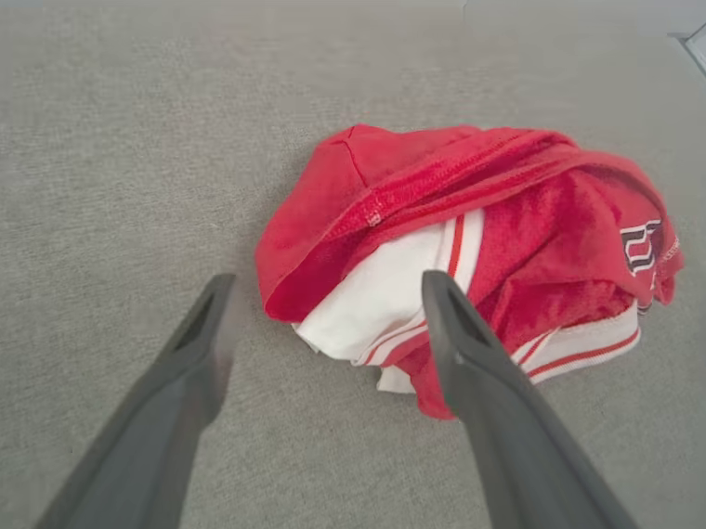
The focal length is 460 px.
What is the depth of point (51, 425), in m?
0.192
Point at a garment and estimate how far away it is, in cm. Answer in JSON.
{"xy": [503, 207], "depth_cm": 20.2}
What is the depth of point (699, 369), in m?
0.321
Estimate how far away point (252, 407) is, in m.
0.217
